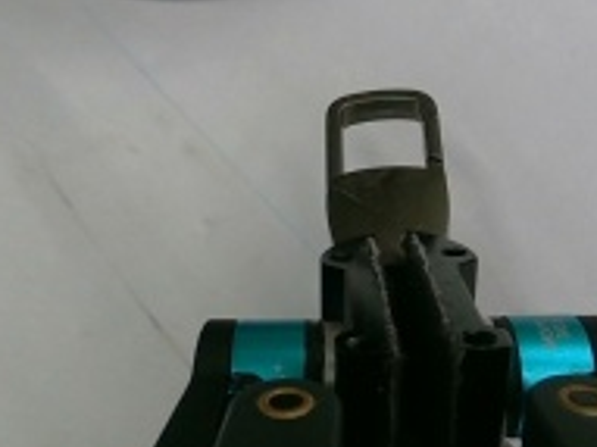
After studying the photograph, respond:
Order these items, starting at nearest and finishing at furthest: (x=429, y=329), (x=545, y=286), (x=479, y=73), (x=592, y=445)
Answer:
(x=592, y=445)
(x=429, y=329)
(x=545, y=286)
(x=479, y=73)

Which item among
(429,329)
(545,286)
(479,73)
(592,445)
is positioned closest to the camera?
(592,445)

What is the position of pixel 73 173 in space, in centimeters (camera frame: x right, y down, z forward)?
(-5.4, -1.2, 16.8)

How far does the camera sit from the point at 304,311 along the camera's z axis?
0.479 feet

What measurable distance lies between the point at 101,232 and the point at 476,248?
86mm

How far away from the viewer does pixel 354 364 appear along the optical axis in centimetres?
8.3

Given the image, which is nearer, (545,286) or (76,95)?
(545,286)

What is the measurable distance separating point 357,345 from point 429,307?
0.036 feet

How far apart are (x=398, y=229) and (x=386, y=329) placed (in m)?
0.039

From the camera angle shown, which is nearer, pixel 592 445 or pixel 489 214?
pixel 592 445

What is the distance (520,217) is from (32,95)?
0.409ft

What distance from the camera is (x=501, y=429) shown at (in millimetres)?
79

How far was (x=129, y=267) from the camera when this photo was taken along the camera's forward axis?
0.156 m

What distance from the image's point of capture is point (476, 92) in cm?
16.0

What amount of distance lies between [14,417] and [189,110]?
8.1 cm

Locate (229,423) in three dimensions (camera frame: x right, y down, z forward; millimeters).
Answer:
(-7, 20, 67)

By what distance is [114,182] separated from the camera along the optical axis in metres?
0.165

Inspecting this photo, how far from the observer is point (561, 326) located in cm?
8.5

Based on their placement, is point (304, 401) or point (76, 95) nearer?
point (304, 401)

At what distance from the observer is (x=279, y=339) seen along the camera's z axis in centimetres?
8.9

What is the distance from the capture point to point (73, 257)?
0.522ft

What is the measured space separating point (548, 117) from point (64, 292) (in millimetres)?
118

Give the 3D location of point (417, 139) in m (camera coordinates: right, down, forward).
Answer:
(0.028, -0.020, 0.160)
